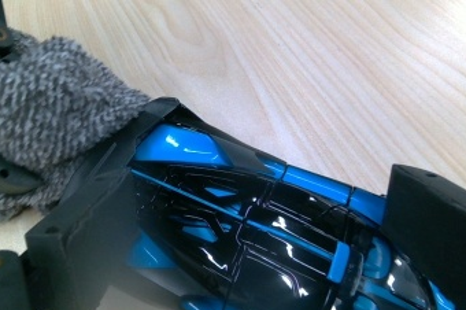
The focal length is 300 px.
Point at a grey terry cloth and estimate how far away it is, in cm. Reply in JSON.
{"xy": [41, 104], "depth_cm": 9.4}
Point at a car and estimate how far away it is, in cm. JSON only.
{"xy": [263, 244], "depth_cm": 8.6}
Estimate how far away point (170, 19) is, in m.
0.191
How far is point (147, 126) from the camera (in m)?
0.109
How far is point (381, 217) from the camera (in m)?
0.095
